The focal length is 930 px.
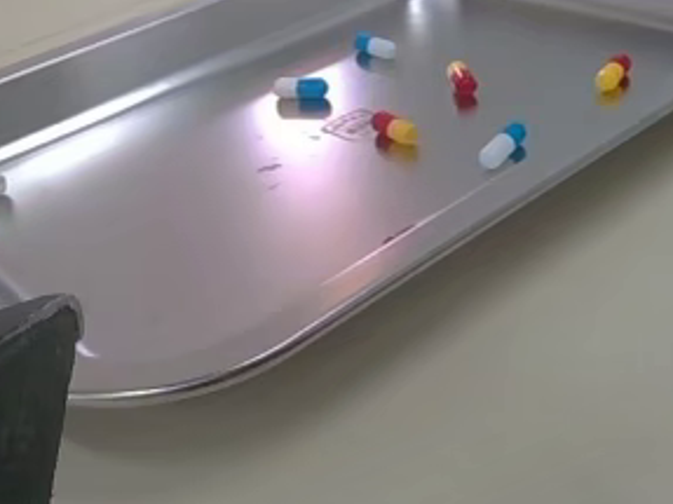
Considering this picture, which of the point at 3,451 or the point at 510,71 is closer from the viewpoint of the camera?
the point at 3,451

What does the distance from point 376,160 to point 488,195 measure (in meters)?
0.078

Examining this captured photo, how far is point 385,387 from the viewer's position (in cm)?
20.0

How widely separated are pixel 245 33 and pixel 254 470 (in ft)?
0.787

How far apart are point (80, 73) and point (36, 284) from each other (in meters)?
0.122

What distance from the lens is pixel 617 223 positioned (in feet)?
0.794

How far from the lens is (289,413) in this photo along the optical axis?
196 mm

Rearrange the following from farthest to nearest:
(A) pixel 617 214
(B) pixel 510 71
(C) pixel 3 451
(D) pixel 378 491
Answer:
(B) pixel 510 71 > (A) pixel 617 214 > (D) pixel 378 491 > (C) pixel 3 451

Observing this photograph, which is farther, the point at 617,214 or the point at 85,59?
the point at 85,59

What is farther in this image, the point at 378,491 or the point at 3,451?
the point at 378,491

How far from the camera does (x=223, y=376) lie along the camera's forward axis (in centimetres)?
17.2

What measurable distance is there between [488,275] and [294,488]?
7.9 centimetres

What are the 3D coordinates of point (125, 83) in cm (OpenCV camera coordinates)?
(-8.1, -6.5, 35.2)

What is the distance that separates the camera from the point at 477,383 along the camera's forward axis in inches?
7.78

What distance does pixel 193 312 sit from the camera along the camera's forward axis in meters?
0.226

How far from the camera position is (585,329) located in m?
0.208

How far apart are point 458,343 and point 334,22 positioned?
0.739 feet

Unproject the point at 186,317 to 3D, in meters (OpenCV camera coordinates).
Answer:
(-0.036, 0.016, 0.224)

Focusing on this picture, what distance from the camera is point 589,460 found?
17.7 cm

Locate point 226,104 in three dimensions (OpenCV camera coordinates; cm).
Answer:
(-4.1, -5.4, 33.9)

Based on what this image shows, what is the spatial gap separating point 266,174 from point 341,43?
0.357 feet

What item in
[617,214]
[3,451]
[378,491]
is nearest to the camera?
[3,451]

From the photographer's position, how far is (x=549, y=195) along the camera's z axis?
25.7 centimetres
